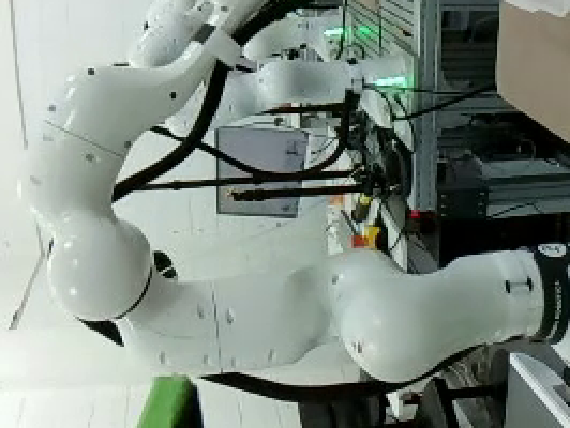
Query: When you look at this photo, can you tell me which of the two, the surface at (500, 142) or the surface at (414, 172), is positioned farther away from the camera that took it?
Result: the surface at (500, 142)
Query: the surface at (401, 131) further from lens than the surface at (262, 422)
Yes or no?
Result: no
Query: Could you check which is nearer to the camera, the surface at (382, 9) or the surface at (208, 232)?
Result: the surface at (382, 9)
